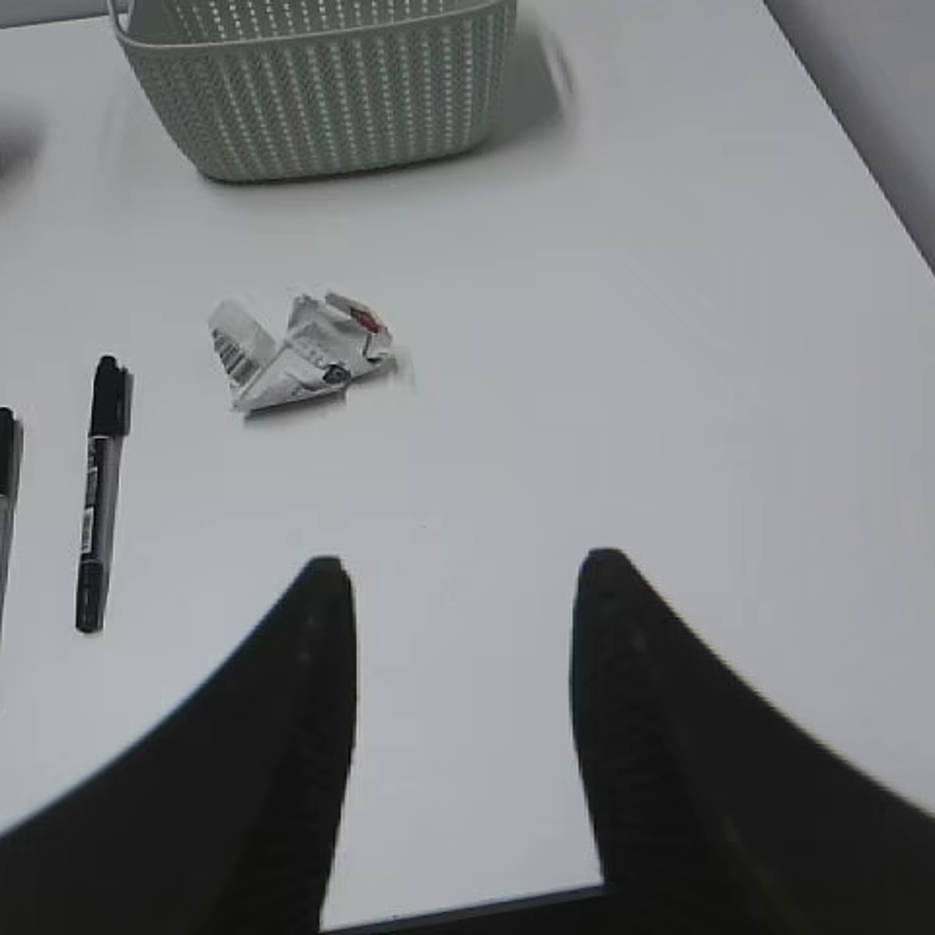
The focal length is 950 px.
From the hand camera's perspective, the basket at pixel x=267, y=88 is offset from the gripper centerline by 3.2 centimeters up.
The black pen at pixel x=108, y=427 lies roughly 34.4 centimeters from the fingertips.
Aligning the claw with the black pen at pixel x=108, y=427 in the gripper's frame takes 15.3 centimeters left and 10.0 centimeters down.
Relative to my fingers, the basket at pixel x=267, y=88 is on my left.
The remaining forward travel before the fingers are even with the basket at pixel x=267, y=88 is 40.3 centimeters.
